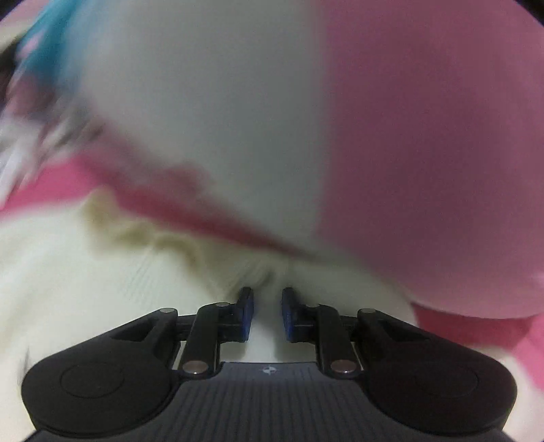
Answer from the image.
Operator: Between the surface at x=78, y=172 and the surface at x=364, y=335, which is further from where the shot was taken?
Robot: The surface at x=78, y=172
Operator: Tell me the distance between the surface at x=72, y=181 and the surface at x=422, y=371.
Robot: Approximately 340 millimeters
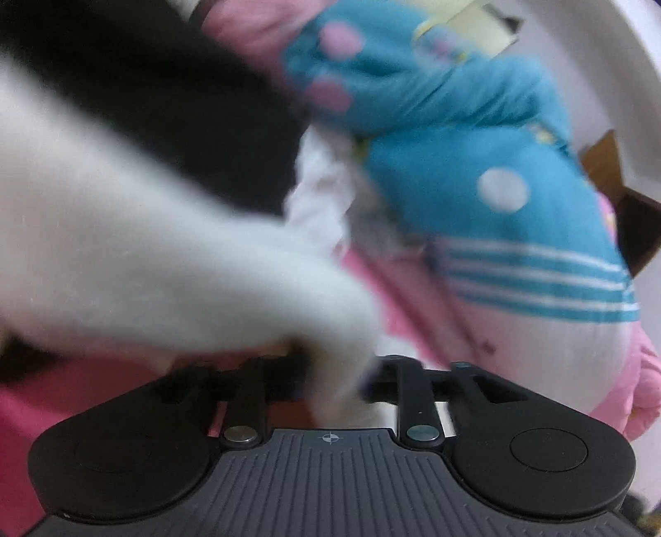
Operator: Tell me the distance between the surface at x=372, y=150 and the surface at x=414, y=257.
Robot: Approximately 151 millimeters
